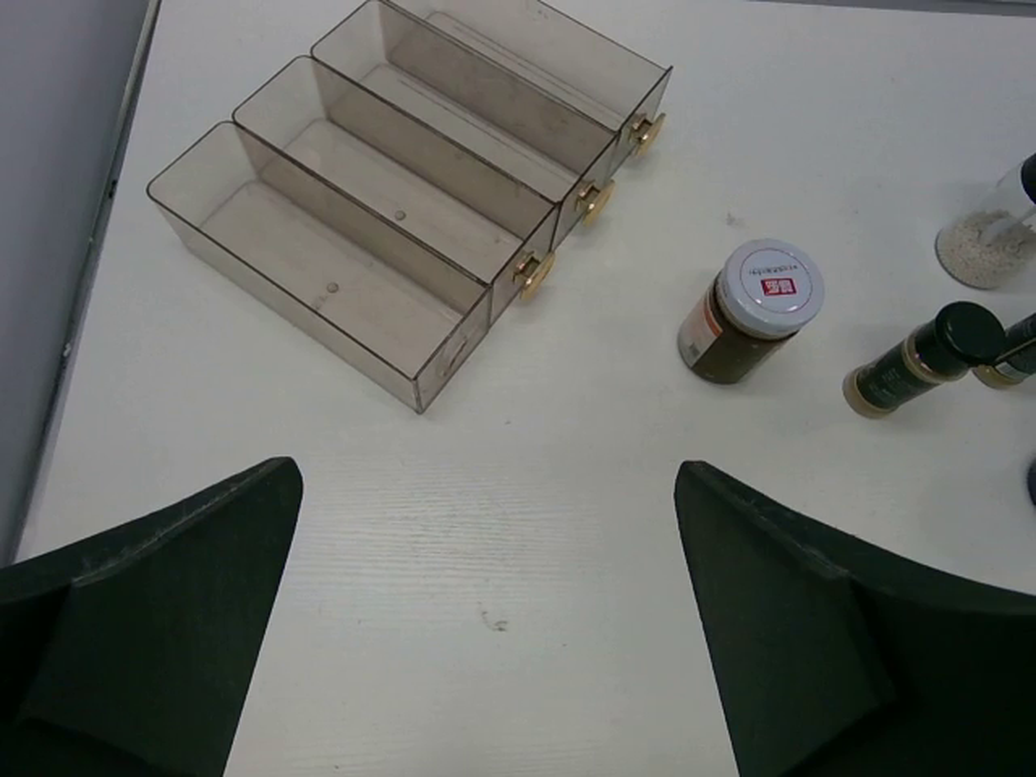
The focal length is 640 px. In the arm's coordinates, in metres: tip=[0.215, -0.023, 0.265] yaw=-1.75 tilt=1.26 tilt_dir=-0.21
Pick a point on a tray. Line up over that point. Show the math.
Tray: pixel (424, 377)
Going straight down, the gripper lands at: (469, 579)
Error right in the picture ≈ -0.030 m
Error up in the picture ≈ 0.111 m
Picture right, in the arm's axes = (cos(yaw), sin(yaw)) = (cos(-1.75), sin(-1.75)) = (-0.178, -0.984)
Picture up, in the arm's axes = (-sin(yaw), cos(yaw)) = (0.984, -0.178)
Move = error right × picture right + error up × picture up = -0.030 × (-0.178, -0.984) + 0.111 × (0.984, -0.178) = (0.115, 0.010) m
Goal = tip + move = (0.215, -0.023) + (0.115, 0.010) = (0.330, -0.013) m
Distance to move = √(0.115² + 0.010²) = 0.115 m
Already lined up (within 0.02 m)? 0.115 ≥ 0.02, so no
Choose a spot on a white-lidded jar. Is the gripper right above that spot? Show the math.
White-lidded jar: pixel (756, 309)
Going straight down, the gripper lands at: (469, 579)
Error right in the picture ≈ 0.159 m
Error up in the picture ≈ 0.142 m
Picture right, in the arm's axes = (cos(yaw), sin(yaw)) = (cos(-1.75), sin(-1.75)) = (-0.178, -0.984)
Picture up, in the arm's axes = (-sin(yaw), cos(yaw)) = (0.984, -0.178)
Move = error right × picture right + error up × picture up = 0.159 × (-0.178, -0.984) + 0.142 × (0.984, -0.178) = (0.111, -0.182) m
Goal = tip + move = (0.215, -0.023) + (0.111, -0.182) = (0.326, -0.205) m
Distance to move = √(0.111² + (-0.182)²) = 0.213 m
Lined up (within 0.02 m)? 0.213 ≥ 0.02, so no
